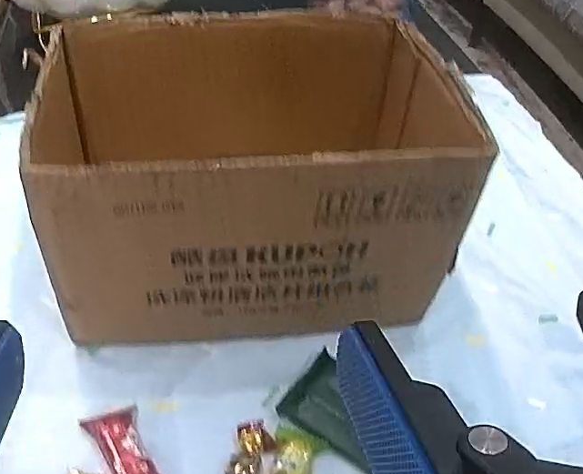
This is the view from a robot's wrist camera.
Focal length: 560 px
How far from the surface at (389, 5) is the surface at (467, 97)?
Around 19.2 centimeters

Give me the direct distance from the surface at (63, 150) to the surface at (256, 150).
Around 15.1 centimeters

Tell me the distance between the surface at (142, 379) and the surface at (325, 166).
Around 17.5 centimeters

